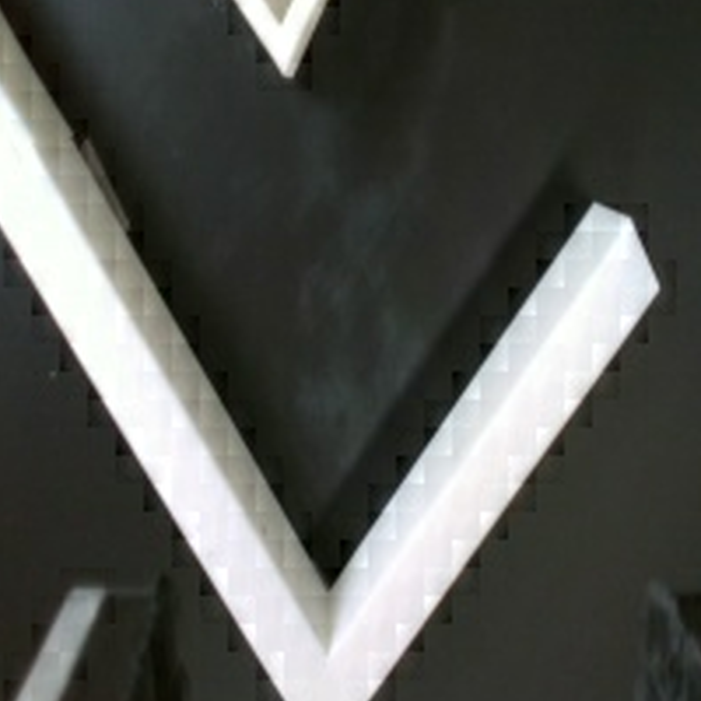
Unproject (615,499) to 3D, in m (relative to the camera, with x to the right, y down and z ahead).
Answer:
(0.120, 0.038, 0.248)

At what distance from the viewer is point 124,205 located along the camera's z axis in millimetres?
225

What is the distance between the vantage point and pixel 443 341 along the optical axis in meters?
0.235

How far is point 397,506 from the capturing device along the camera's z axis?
235 mm

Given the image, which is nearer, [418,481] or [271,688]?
[418,481]

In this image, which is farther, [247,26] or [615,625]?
[615,625]

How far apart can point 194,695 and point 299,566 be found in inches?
2.55

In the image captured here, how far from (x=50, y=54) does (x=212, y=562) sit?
0.126 m

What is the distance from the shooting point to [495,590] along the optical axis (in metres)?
0.253

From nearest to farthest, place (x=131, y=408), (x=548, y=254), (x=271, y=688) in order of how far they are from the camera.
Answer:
(x=131, y=408)
(x=548, y=254)
(x=271, y=688)

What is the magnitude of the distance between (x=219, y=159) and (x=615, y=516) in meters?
0.195

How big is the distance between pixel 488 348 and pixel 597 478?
6.3cm

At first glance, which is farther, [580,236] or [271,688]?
[271,688]

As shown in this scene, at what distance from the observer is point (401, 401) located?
9.39 inches

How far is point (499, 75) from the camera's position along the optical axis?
0.724 ft

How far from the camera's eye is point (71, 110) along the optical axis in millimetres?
220

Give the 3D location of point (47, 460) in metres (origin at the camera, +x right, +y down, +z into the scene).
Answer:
(-0.126, 0.026, 0.238)

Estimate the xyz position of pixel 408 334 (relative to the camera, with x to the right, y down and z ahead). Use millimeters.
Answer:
(25, -4, 235)

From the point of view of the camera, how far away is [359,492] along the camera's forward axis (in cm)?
24.4

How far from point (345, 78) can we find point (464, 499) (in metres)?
0.105

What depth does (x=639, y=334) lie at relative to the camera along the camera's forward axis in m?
0.238

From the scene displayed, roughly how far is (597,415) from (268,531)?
5.74 inches

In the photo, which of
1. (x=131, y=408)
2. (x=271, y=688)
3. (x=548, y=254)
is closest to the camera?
(x=131, y=408)
